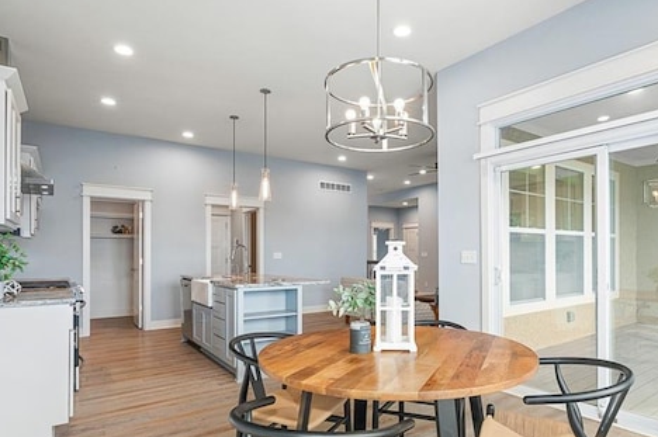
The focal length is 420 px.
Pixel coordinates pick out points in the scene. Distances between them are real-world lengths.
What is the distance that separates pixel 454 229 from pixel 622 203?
4.56 ft

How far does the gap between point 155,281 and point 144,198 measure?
4.32 ft

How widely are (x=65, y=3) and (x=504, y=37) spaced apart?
3.35 meters

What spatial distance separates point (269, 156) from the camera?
324 inches

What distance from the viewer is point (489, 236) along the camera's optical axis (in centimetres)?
354

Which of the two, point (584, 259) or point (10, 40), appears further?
point (10, 40)

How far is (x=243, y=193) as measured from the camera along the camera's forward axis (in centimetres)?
786

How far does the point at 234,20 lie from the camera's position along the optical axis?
11.5 ft

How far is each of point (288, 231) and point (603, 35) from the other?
246 inches

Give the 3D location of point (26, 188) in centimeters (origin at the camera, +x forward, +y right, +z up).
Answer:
(450, -293, 27)

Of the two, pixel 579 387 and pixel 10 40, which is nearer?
pixel 579 387

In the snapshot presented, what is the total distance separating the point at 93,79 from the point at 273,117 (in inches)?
80.1

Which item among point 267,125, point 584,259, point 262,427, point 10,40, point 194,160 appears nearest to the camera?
point 262,427

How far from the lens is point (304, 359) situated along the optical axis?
68.4 inches

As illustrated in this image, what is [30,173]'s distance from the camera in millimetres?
4518

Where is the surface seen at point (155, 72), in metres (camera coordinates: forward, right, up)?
(4.57, -1.71, 1.45)

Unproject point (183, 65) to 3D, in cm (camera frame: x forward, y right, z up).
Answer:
(438, -138, 146)

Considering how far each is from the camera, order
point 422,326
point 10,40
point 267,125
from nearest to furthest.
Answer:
point 422,326 → point 10,40 → point 267,125

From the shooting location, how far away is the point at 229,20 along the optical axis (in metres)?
3.52

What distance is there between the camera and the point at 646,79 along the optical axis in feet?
8.66

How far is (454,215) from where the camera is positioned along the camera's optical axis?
3878 mm

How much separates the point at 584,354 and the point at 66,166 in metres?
6.91

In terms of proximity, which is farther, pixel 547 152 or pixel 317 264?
pixel 317 264
